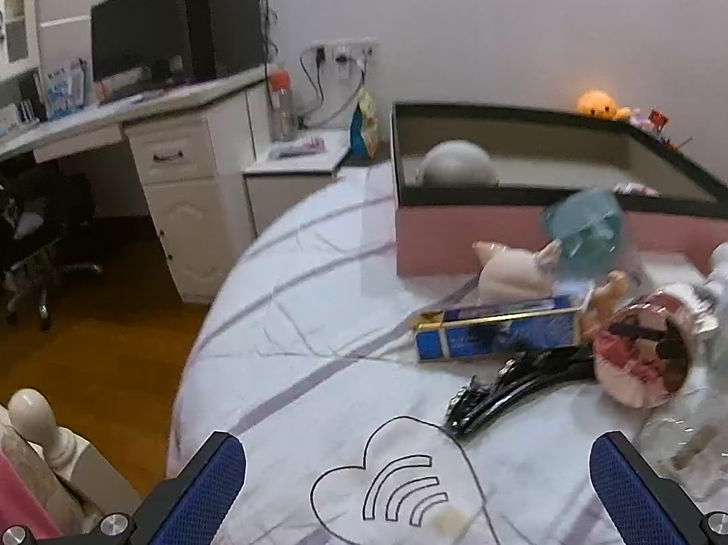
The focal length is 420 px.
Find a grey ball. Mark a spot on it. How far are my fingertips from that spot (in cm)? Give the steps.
Where the fingertips would meet: pixel (412, 423), depth ~ 13.1 cm
Grey ball: pixel (451, 164), depth ~ 23.5 cm
Forward = object depth - fingertip depth = 23.5 - 13.1 = 10.4 cm
Right of the fingertips ~ 2.3 cm
Down from the fingertips ~ -12.4 cm
Total distance = sqrt(forward**2 + right**2 + down**2) = sqrt(10.4**2 + 2.3**2 + (-12.4)**2) = 16.3 cm
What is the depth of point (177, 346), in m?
1.191
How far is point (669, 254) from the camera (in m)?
0.250
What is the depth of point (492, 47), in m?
1.185
